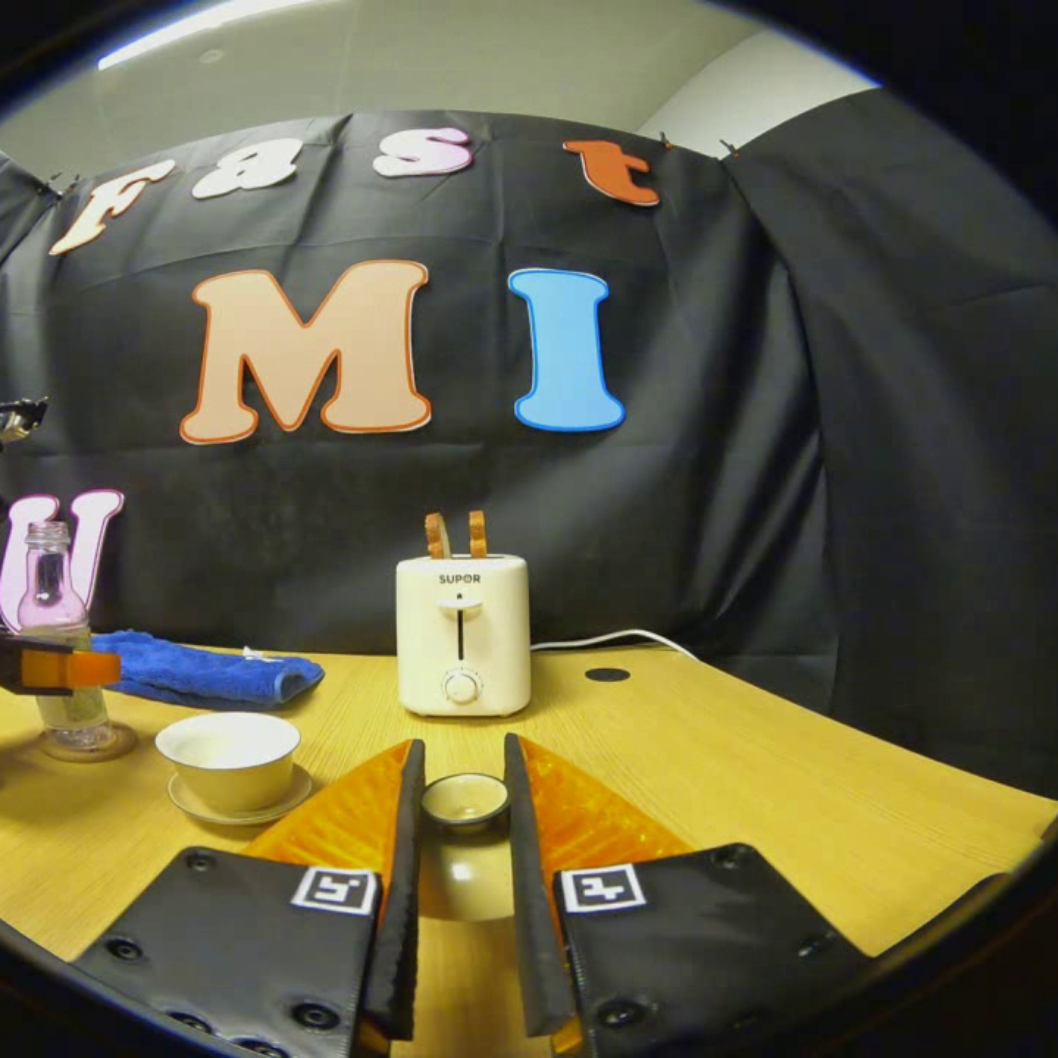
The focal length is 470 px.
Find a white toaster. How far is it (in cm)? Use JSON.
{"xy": [465, 678], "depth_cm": 41.9}
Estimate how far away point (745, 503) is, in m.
0.692
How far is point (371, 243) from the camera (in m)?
0.658
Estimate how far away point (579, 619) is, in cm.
73.4
